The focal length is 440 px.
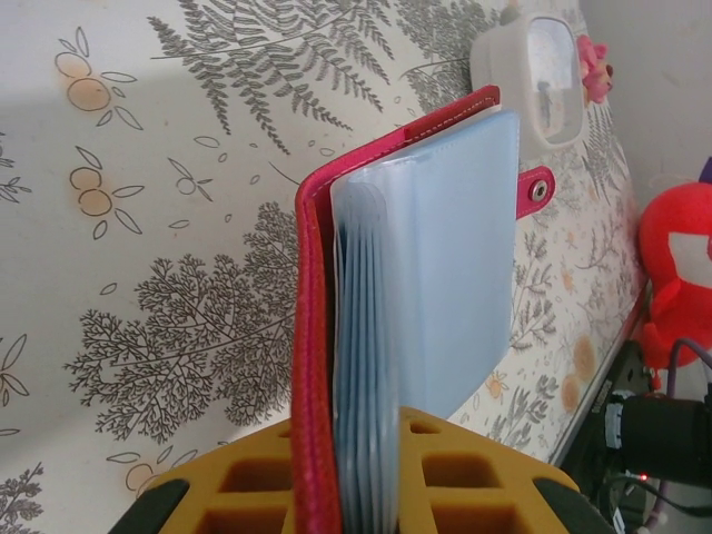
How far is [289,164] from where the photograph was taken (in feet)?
0.639

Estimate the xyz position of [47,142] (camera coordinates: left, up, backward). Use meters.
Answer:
(0.095, 0.039, -0.136)

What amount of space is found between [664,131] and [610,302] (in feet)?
0.973

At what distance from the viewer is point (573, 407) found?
0.339 m

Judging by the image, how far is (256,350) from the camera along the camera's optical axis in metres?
0.172

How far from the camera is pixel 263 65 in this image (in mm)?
193

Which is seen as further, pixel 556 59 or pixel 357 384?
pixel 556 59

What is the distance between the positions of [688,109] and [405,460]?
2.160 ft

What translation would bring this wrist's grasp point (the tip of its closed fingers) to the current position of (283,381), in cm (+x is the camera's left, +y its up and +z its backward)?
(3.0, -1.1, -8.4)

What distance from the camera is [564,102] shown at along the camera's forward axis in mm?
319

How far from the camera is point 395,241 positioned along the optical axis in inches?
3.71

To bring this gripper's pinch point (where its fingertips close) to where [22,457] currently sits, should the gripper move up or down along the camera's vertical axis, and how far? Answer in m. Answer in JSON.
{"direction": "down", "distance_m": 0.019}

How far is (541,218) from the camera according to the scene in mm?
345

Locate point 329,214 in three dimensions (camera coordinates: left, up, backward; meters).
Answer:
(0.004, 0.010, -0.084)

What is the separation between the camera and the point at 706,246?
42.4 cm

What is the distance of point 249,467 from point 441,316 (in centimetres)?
6.7

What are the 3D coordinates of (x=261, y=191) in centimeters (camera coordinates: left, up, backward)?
(3.7, 3.2, -18.4)

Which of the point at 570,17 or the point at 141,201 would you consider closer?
the point at 141,201

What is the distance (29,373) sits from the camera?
12.5 centimetres

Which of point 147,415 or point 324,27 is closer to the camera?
point 147,415

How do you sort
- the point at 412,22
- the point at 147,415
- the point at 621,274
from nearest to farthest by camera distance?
the point at 147,415 < the point at 412,22 < the point at 621,274

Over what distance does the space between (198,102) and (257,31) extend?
0.050 metres

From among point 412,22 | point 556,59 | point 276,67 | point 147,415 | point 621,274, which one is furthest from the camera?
point 621,274

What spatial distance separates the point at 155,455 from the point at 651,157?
670 mm

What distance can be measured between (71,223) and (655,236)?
1.715ft

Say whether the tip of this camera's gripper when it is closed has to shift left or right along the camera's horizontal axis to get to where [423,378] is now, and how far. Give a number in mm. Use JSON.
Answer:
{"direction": "right", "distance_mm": 18}

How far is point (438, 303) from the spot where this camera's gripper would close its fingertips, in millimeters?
41
